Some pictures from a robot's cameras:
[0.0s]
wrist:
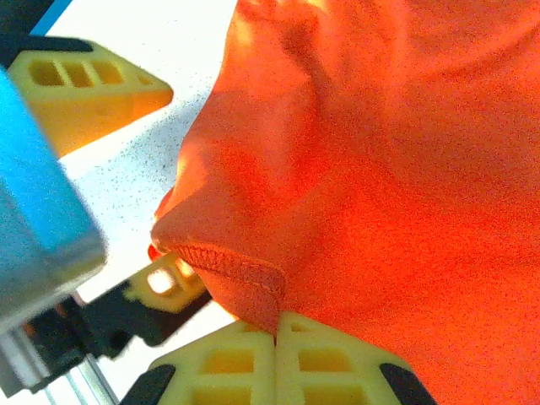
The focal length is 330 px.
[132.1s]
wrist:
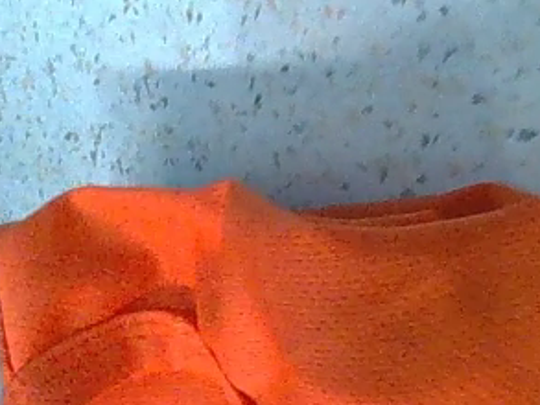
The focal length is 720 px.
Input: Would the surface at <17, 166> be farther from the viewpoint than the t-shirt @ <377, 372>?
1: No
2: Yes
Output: 2
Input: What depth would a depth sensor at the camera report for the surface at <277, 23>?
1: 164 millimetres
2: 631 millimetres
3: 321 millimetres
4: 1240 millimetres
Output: 1
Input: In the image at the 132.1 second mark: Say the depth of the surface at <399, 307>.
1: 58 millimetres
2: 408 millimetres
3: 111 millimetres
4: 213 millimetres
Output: 3
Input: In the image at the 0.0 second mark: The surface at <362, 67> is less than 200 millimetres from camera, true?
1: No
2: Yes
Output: 1
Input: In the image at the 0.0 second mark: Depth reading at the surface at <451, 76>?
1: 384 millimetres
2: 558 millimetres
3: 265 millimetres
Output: 3
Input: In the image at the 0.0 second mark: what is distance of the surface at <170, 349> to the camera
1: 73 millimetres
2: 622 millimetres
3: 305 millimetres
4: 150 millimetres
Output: 3
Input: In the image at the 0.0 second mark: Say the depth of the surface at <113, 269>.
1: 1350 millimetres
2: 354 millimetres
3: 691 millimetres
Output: 2
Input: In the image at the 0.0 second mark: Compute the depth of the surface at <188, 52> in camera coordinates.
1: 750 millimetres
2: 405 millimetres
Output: 2
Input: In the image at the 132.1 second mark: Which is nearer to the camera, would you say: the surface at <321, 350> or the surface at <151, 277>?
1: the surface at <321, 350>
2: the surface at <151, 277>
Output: 1
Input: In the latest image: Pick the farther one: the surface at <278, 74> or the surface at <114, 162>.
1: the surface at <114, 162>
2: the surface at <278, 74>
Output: 1
